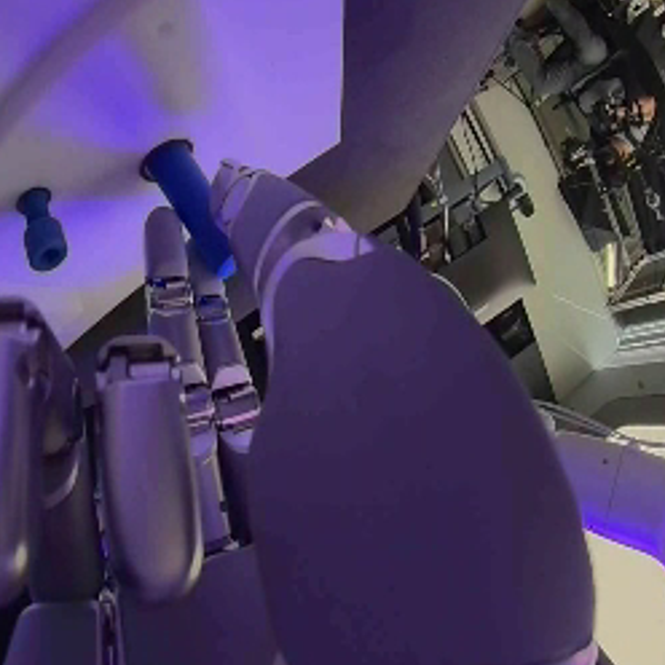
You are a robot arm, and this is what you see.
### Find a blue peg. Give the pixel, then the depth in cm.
[189, 205], 12 centimetres

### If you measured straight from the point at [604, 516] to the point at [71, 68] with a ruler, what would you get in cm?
51

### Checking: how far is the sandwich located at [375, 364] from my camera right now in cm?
no sandwich visible

